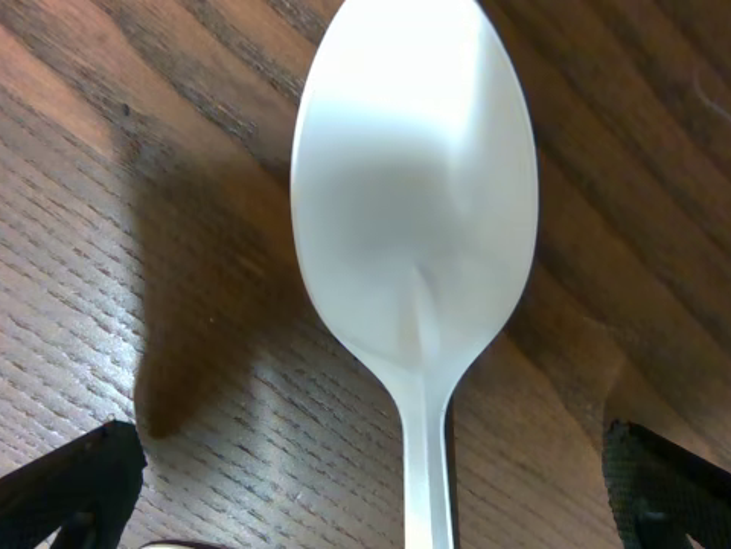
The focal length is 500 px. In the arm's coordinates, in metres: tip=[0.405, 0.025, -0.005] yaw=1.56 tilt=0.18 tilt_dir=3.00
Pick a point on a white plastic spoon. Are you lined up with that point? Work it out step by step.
White plastic spoon: at (419, 199)
Going straight down, the gripper lands at: (361, 434)
Offset right in the picture: about 0.009 m
Offset up in the picture: about 0.048 m
Picture right, in the arm's axes = (cos(yaw), sin(yaw)) = (cos(1.56), sin(1.56)) = (0.011, 1.000)
Picture up, in the arm's axes = (-sin(yaw), cos(yaw)) = (-1.000, 0.011)
Move = offset right * picture right + offset up * picture up = 0.009 * (0.011, 1.000) + 0.048 * (-1.000, 0.011) = (-0.048, 0.010) m
New position = tip + move = (0.405, 0.025) + (-0.048, 0.010) = (0.357, 0.035) m
Distance to move = sqrt((-0.048)^2 + 0.010^2) = 0.049 m
Lined up (within 0.02 m)? 0.049 >= 0.02, so no
